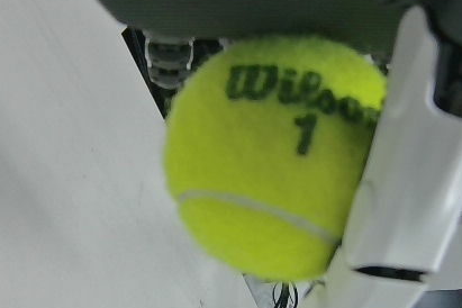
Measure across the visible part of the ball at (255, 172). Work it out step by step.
Actual span ≈ 4.9 cm
Edges: (228, 264), (297, 37)
Span in pixels = √((297 − 228)² + (264 − 37)²) = 237 px
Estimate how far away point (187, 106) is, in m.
0.10
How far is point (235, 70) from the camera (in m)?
0.10
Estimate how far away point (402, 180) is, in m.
0.08
